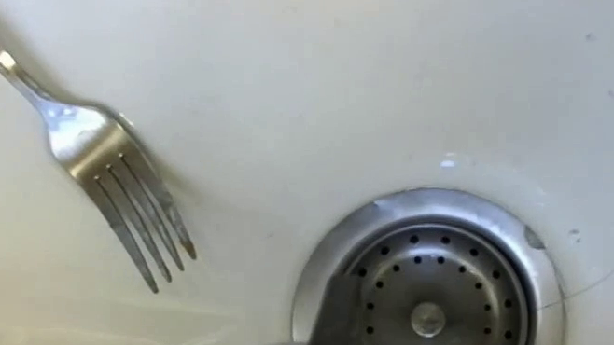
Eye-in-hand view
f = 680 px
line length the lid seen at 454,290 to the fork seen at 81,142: 6 in
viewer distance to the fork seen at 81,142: 10 in
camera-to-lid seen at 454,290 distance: 11 in
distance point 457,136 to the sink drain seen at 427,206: 1 in
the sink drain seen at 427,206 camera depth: 11 in
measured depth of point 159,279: 11 in
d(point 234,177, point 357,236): 2 in
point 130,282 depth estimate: 11 in
